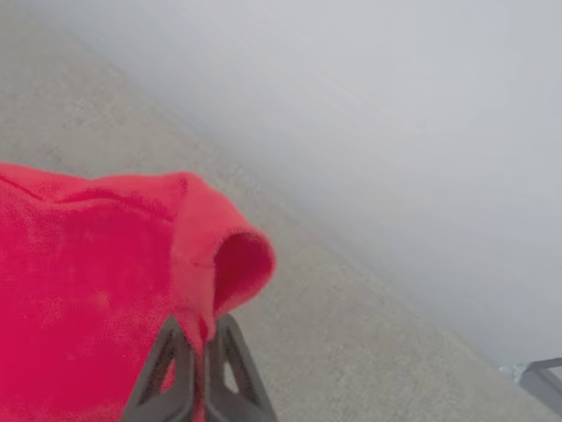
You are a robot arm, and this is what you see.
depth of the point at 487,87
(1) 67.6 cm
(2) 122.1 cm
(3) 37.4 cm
3
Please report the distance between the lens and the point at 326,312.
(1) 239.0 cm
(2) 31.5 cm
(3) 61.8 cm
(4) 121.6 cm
2
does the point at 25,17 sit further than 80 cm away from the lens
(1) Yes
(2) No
2
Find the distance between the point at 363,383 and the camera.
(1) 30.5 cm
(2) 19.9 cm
1
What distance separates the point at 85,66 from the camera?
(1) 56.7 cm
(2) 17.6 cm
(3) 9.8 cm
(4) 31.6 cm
4
